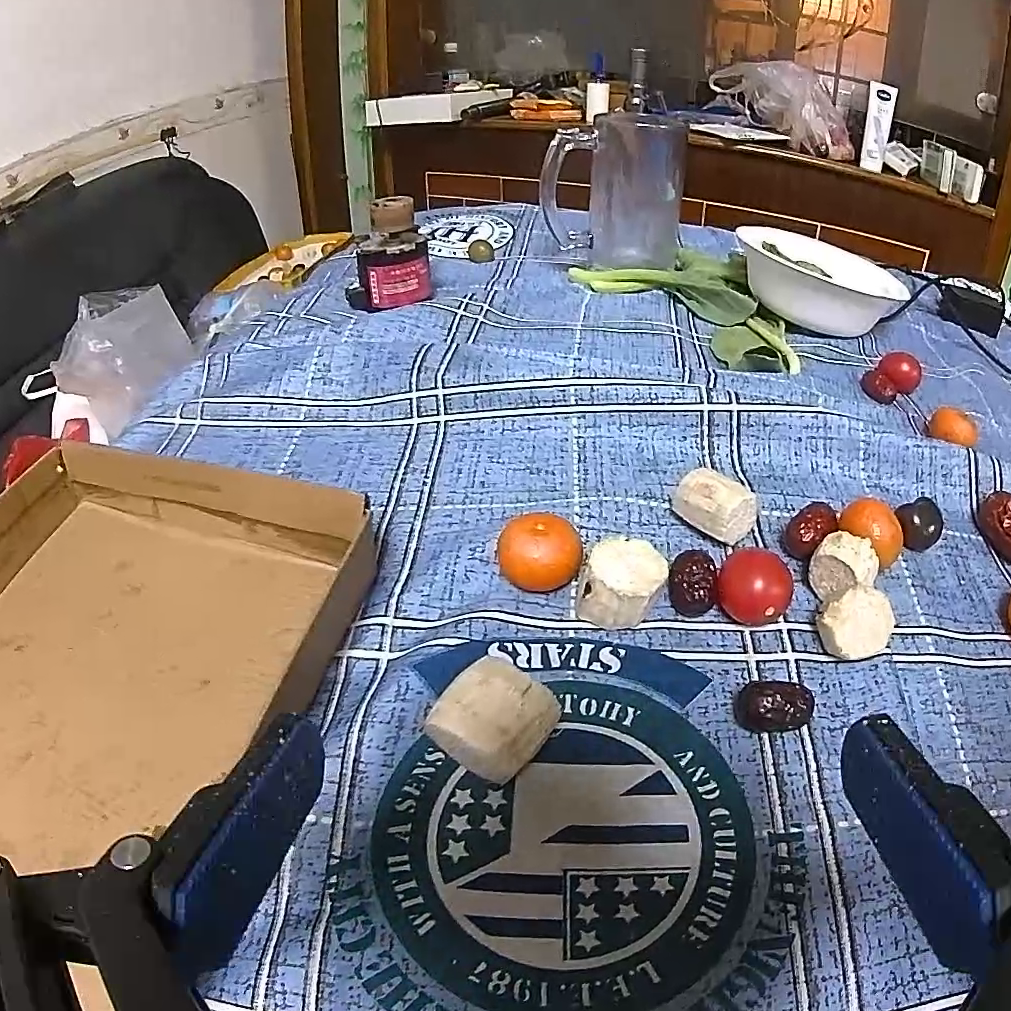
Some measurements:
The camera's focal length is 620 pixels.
Query: How far from the white bowl near x=822, y=292 is the open cardboard box near x=67, y=655?
(A) 7.6in (B) 12.2in (C) 4.7in (D) 19.7in
Result: D
Query: Set the gripper width for the red tomato near x=754, y=585: how wide is it?
(A) 2.1in (B) 1.2in
Result: B
Query: Which is the more faraway one, the small red jar near x=394, y=270 or the red tomato near x=754, y=585?
(A) the small red jar (B) the red tomato
Result: A
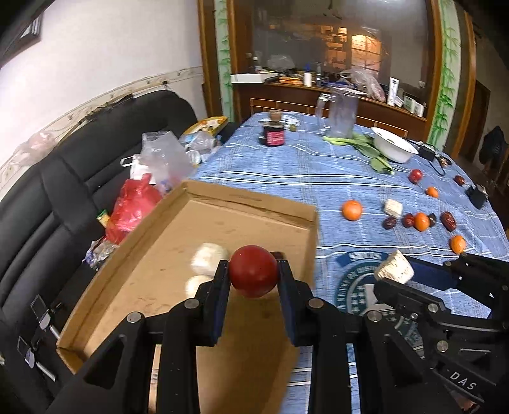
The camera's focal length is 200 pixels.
Query: How far from the cardboard box near x=159, y=273 is the red round fruit near x=253, y=270?
(A) 6.1in (B) 11.4in
Result: A
Query: Set the gripper width for the red round fruit near x=253, y=270: how wide is it?
(A) 1.1in (B) 2.1in
Result: A
Query: Which is the more faraway one, the red round fruit near x=253, y=270 or the cardboard box near x=159, y=273?
(A) the red round fruit (B) the cardboard box
Result: B
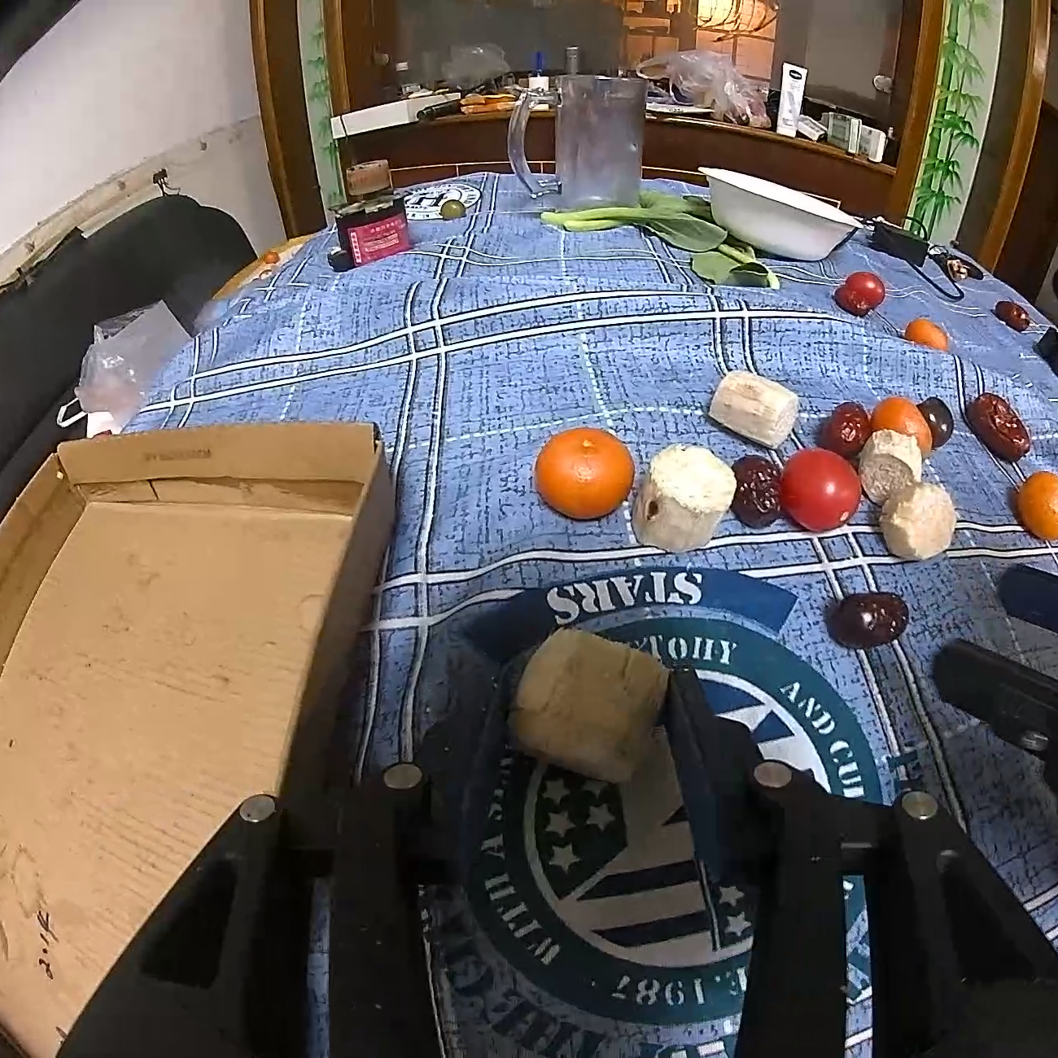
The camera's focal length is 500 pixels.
Query: How far from the red jar near x=375, y=236 is the white bowl near x=776, y=212?
(A) 114.4in (B) 25.6in (C) 54.2in (D) 12.1in
Result: D
Query: Set the gripper width for the beige chunk near x=586, y=703: how wide is it?
(A) 2.2in (B) 1.3in (C) 0.8in (D) 0.5in
Result: B
Query: Which is the more faraway one, the beige chunk near x=586, y=703 or the white bowl near x=776, y=212?
(A) the white bowl (B) the beige chunk
Result: A
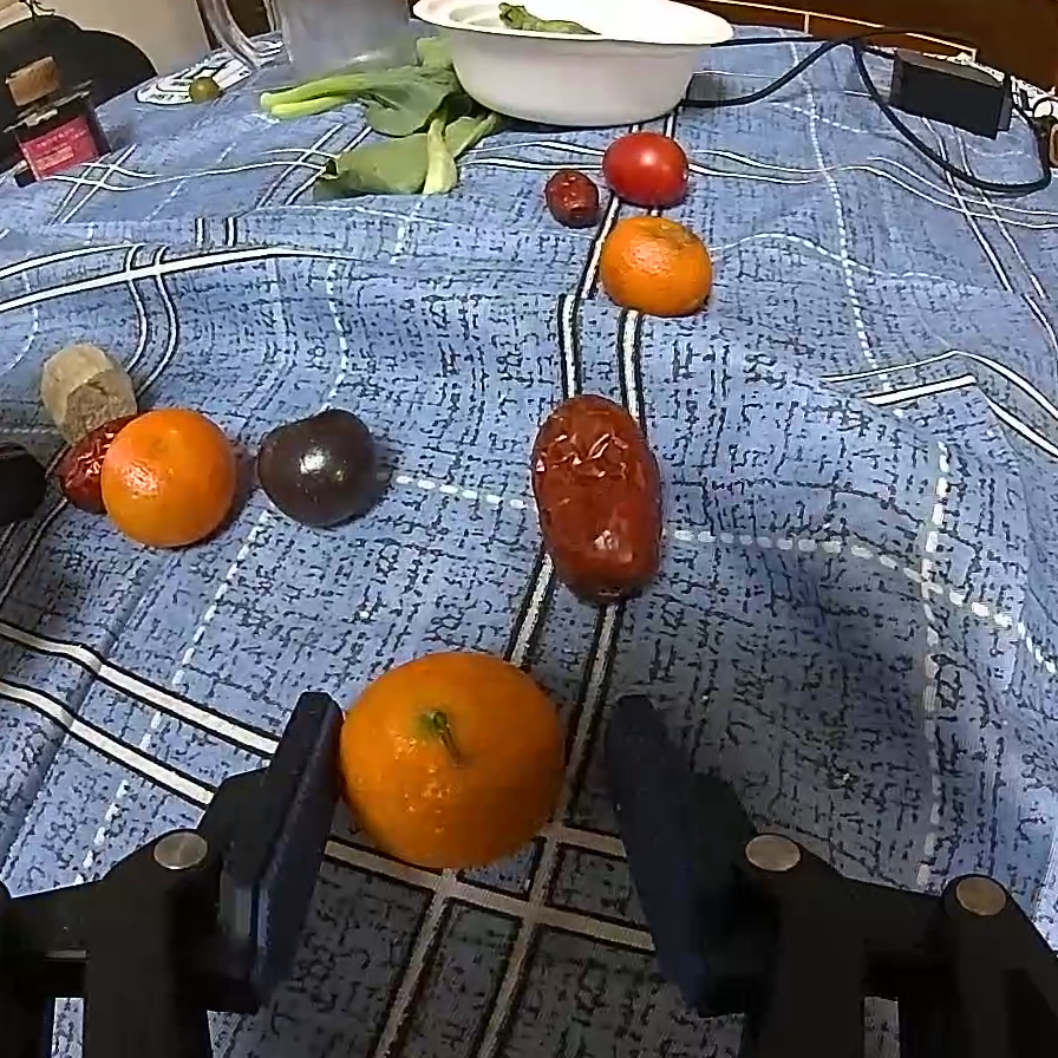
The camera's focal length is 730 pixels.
Query: How far from the white plastic basin near x=573, y=53 is the dark purple round fruit near x=322, y=467?
(A) 8.5in (B) 18.4in
Result: A
Query: Set the gripper width for the dark purple round fruit near x=322, y=467: how wide is it?
Result: 1.1in
Query: Which is the more faraway one, the green stem near x=437, y=723 or the white plastic basin near x=573, y=53?
(A) the green stem (B) the white plastic basin
Result: B
